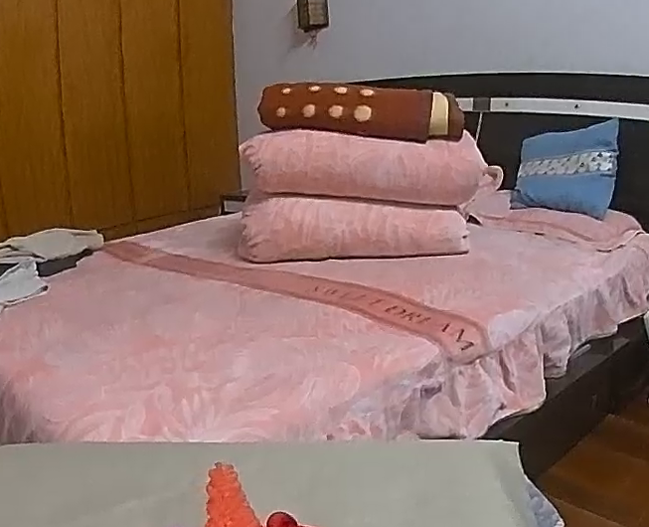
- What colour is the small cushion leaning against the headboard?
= Blue
- How far is it from the spot at (89, 54) over to the pink bed at (262, 350)? [metres] Just the number.
= 2.82
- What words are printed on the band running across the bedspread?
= Sweet Dream
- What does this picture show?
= A bedroom with a bed in a pink cover, a stack of folded bedding on it, a pillow by the dark headboard and a wooden wardrobe behind.
